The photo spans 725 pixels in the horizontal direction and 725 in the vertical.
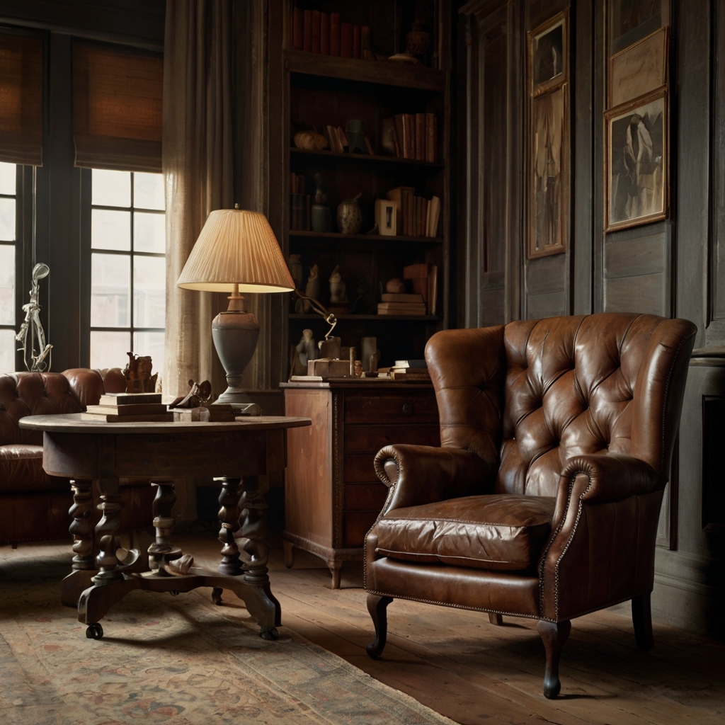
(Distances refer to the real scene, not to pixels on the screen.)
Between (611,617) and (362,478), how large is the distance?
1108 millimetres

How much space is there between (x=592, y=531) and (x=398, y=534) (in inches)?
21.7

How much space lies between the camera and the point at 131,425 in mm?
2535

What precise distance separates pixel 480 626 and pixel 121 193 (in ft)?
10.2

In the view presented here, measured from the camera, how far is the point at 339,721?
2.03m

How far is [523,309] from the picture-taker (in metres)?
3.99

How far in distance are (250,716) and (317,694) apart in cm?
21

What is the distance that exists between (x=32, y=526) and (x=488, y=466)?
1.88 m

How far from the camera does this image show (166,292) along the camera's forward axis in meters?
4.45

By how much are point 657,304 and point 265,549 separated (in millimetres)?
1637

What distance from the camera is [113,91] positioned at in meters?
4.61

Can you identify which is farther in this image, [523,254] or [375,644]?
[523,254]

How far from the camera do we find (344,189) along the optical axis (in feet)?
15.8

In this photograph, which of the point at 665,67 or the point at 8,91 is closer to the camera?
the point at 665,67

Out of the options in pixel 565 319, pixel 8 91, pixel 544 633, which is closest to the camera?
pixel 544 633

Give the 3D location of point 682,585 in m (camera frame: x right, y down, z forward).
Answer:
(1.10, 0.76, 2.99)

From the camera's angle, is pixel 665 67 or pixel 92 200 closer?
pixel 665 67

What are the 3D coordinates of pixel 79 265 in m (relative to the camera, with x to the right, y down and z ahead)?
(-1.51, -0.52, 4.65)

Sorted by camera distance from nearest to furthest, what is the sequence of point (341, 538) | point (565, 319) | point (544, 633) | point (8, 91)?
1. point (544, 633)
2. point (565, 319)
3. point (341, 538)
4. point (8, 91)

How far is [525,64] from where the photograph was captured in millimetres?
3977

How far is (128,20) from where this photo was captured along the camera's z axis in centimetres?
462

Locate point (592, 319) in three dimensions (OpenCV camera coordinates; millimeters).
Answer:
(766, -143, 2904)

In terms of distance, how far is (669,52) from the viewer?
122 inches
